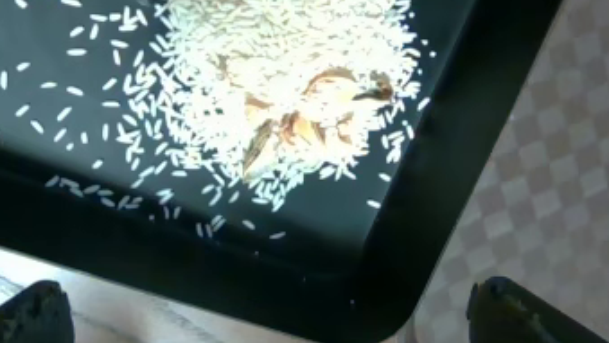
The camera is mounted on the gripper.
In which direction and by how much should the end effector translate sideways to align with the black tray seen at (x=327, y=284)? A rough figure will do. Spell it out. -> right three centimetres
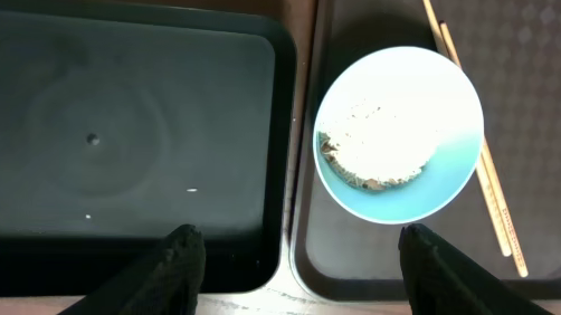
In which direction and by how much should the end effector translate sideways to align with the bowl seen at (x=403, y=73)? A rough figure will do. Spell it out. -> right eight centimetres
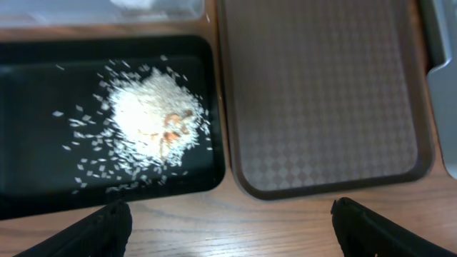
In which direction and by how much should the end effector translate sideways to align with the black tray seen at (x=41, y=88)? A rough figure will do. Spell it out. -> left twenty-three centimetres
